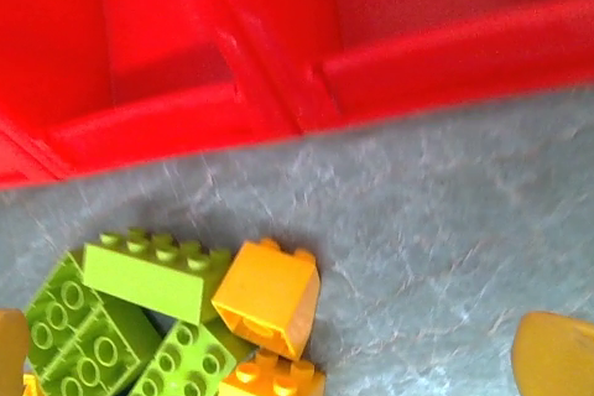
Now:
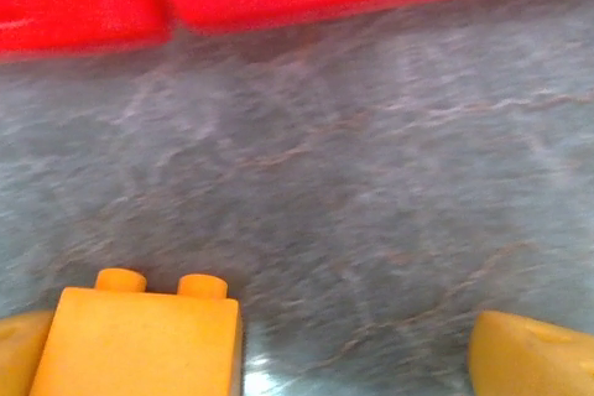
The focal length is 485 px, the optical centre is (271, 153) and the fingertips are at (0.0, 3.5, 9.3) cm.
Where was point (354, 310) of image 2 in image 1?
[404, 269]
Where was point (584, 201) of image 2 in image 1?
[530, 213]
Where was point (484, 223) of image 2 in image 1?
[472, 223]
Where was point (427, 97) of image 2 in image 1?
[437, 157]
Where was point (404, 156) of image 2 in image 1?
[426, 187]
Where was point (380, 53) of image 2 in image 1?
[411, 136]
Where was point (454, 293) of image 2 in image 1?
[459, 263]
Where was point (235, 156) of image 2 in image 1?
[342, 187]
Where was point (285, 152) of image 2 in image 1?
[365, 185]
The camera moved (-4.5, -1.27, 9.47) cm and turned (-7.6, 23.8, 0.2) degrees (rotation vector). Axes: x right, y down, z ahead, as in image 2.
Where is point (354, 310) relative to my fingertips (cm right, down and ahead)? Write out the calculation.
Same point in image 1: (404, 269)
Lens distortion: small
Corrected for the turn = (404, 269) rotated by (7.6, -23.8, -0.2) degrees = (198, 200)
Disparity in x = 198 - 354 = -156 px
Pixels from centre = 198 - 271 = -73 px
Depth = (focal length * move right - pixels from centre * move ahead) / disparity = (485 * (-4.5) - (-73) * 9.47) / (-156) = (-2182.5 - (-691.31)) / (-156) = -1491.19 / (-156) = 9.6 cm
Right of the camera = (x - centre x) * depth / focal length = (354 - 271) * 9.6 / 485 = 1.6 cm
Down from the camera = (y - centre y) * depth / focal length = (310 - 153) * 9.6 / 485 = 3.1 cm
From the fingertips = (right, down, depth) - fingertips = (1.6, 3.1, 9.6) - (0.0, 3.5, 9.3) = (1.6, -0.4, 0.3) cm
Would closing now pinch that exact spot? yes
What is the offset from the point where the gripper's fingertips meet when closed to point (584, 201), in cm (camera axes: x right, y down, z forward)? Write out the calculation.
Same point in image 1: (530, 213)
Lens distortion: small
Corrected for the turn = (530, 213) rotated by (7.6, -23.8, -0.2) degrees = (306, 144)
Disparity in x = 306 - 584 = -278 px
Pixels from centre = 306 - 271 = 35 px
Depth = (focal length * move right - pixels from centre * move ahead) / disparity = (485 * (-4.5) - 35 * 9.47) / (-278) = (-2182.5 - 331.45) / (-278) = -2513.95 / (-278) = 9.0 cm
Right of the camera = (x - centre x) * depth / focal length = (584 - 271) * 9.0 / 485 = 5.8 cm
Down from the camera = (y - centre y) * depth / focal length = (201 - 153) * 9.0 / 485 = 0.9 cm
From the fingertips = (right, down, depth) - fingertips = (5.8, 0.9, 9.0) - (0.0, 3.5, 9.3) = (5.8, -2.6, -0.3) cm
Would closing now pinch that exact spot? no
